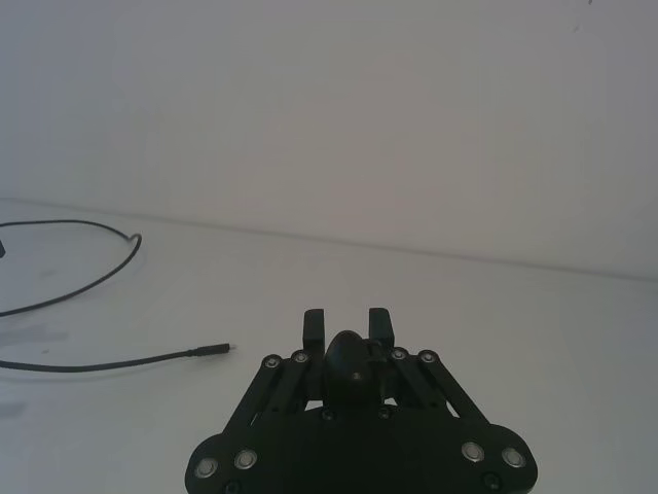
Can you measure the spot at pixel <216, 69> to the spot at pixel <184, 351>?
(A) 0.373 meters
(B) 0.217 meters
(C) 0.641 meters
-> A
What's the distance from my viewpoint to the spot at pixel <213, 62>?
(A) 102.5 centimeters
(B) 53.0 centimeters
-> B
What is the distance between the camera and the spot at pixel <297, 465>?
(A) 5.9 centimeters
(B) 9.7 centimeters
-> B
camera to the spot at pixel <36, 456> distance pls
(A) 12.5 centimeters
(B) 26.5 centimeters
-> B
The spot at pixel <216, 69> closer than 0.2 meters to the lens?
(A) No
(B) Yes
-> A
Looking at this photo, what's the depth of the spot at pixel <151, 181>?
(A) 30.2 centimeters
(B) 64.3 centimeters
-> B
